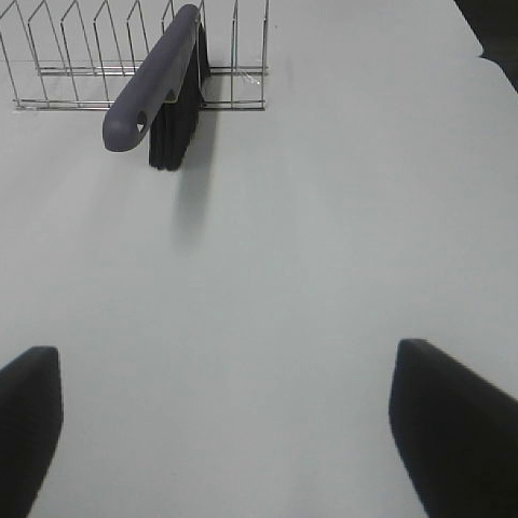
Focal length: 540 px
Reaching the brush at (160, 76) means the fingers travel 45 millimeters left, 39 millimeters up and 379 millimeters forward.
